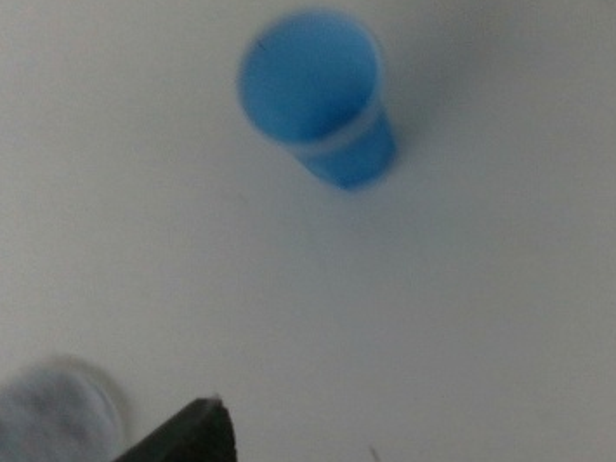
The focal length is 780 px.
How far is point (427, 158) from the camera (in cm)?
42.0
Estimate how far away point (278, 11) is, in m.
0.464
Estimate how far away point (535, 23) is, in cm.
43.5
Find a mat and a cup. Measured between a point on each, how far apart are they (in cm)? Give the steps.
Mat: at (44, 440), depth ≈ 40.3 cm
Cup: at (316, 96), depth ≈ 41.1 cm
Offset in the image plane ≈ 22.5 cm
Depth offset = 41.1 - 40.3 = 0.8 cm
Straight-line distance = sqrt(offset in the image plane^2 + depth offset^2) = sqrt(22.5^2 + 0.8^2) = 22.5 cm
